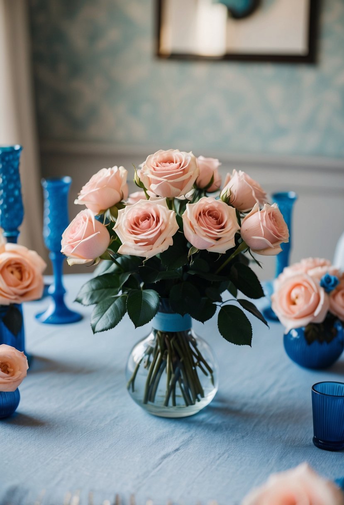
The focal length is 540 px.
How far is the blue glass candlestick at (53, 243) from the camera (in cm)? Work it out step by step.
Edges: (58, 178), (58, 324)
Actual size ≈ 36.0 cm
Size in pixels = 324 − 178 = 146 px
Depth = focal length × actual size ÷ size in pixels = 540 × 36.0 ÷ 146 = 133.2 cm
